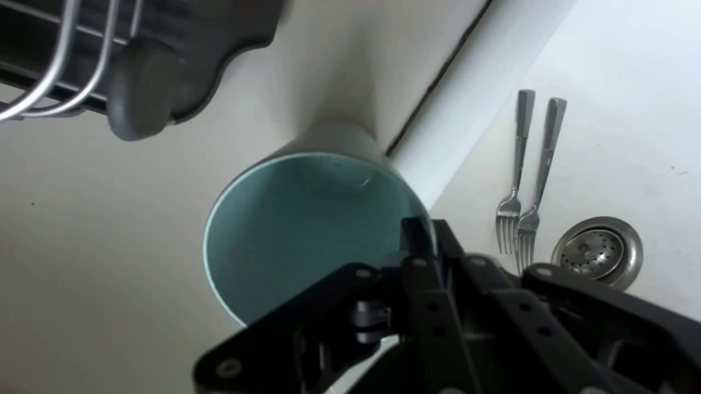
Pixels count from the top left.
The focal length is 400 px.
Query: Has the cup at 306,230 got more than 400 mm of space between it and the camera? Answer yes or no.
Result: no
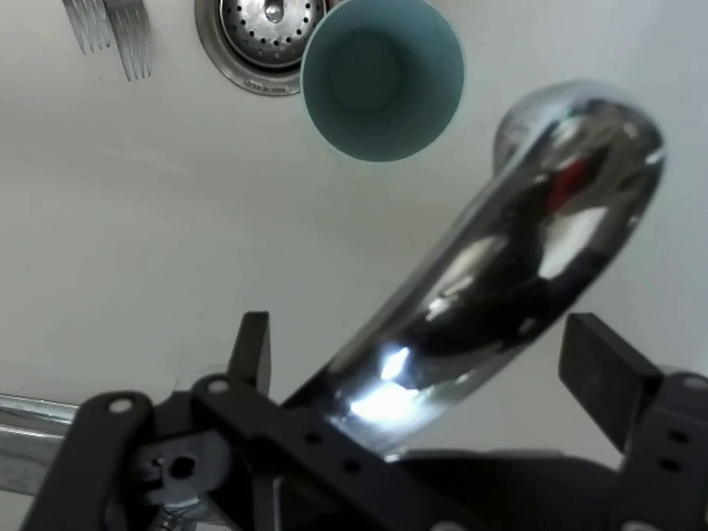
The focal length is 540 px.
Query: Has the tap nozzle at 509,247 got more than 300 mm of space between it and the camera? Answer yes or no.
Result: no
